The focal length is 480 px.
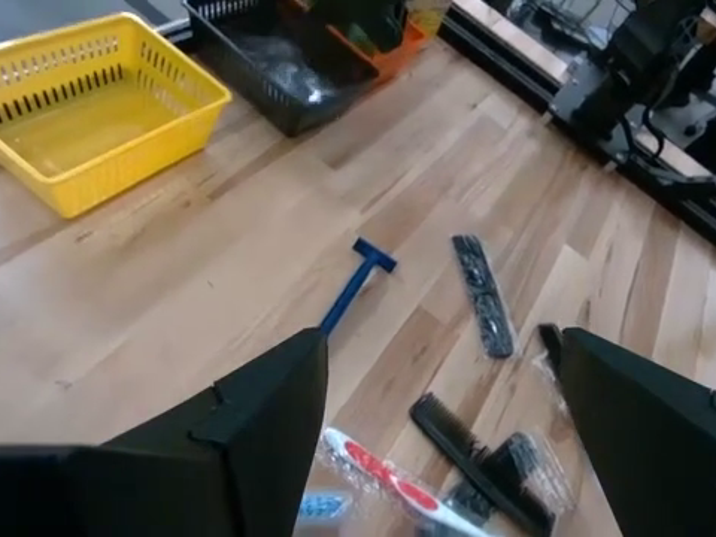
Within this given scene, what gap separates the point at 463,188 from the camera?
19.95 inches

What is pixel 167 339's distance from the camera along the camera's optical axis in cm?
32.6

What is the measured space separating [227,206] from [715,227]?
623mm

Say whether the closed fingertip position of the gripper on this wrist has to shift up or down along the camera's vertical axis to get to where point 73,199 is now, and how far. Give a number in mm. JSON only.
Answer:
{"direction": "up", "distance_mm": 65}

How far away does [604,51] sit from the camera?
0.58 m

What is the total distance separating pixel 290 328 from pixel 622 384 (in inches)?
11.64

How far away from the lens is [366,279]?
401 mm

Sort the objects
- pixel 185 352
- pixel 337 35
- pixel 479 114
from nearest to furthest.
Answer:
1. pixel 185 352
2. pixel 337 35
3. pixel 479 114

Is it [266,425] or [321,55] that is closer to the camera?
[266,425]

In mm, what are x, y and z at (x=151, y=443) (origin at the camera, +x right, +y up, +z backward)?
(-25, -22, -61)

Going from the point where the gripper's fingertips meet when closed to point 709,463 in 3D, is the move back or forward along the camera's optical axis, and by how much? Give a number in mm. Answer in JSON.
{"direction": "back", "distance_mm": 50}

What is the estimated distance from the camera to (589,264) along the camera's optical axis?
506 millimetres

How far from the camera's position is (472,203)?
49.7cm

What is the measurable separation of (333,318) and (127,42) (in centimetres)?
27.6

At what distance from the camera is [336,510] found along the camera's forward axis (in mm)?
286

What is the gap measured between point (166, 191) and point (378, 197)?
182 millimetres

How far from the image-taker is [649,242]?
0.57 metres

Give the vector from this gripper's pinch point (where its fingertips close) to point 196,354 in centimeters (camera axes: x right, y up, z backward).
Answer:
(-12.5, -3.6, -21.8)

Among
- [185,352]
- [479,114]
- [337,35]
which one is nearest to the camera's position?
[185,352]

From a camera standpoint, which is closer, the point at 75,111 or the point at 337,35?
the point at 75,111

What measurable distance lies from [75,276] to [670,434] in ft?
1.15

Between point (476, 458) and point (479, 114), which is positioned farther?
point (479, 114)

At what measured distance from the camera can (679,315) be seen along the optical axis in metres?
0.51

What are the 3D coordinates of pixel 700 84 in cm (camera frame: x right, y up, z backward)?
(217.3, 117.3, -286.9)

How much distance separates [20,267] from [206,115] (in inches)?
6.39

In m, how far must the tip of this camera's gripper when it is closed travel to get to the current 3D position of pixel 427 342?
0.28

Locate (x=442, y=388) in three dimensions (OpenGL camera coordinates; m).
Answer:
(0.065, -0.093, -0.368)
